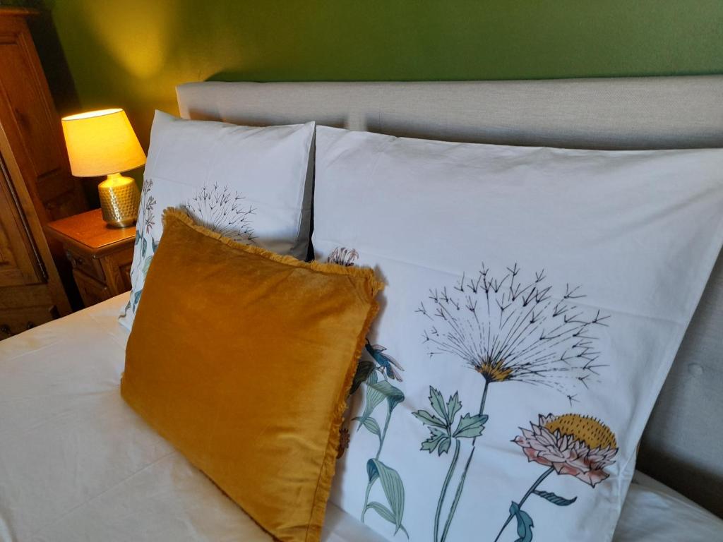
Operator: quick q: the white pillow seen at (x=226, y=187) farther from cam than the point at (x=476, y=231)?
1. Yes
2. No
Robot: 1.
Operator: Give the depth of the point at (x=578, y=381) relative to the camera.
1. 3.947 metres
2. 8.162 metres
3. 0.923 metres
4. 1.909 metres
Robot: 3.
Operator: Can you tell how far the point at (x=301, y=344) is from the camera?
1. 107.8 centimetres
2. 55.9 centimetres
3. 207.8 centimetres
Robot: 1.
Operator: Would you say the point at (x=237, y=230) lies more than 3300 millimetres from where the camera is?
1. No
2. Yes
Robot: 1.
